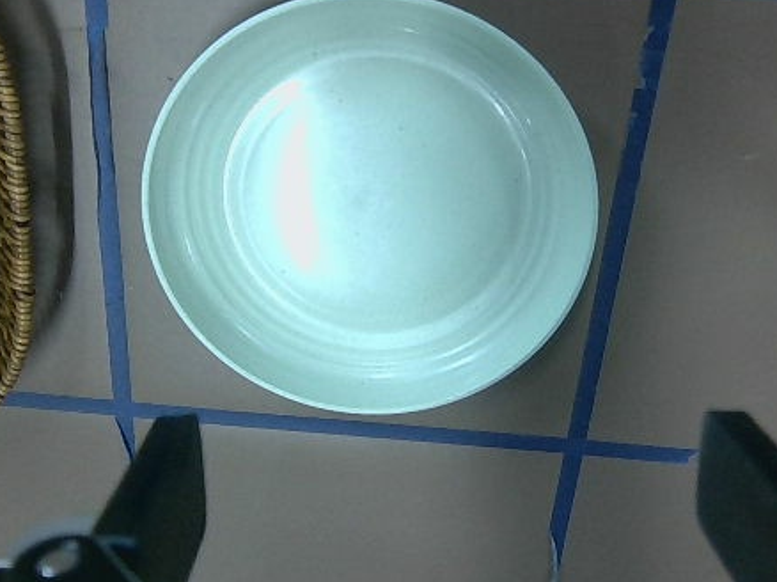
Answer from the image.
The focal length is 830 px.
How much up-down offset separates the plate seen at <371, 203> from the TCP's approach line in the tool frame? Just 0.5 centimetres up.
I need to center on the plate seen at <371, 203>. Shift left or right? Left, judging by the image.
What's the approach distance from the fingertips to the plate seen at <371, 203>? 22.2 centimetres ahead.
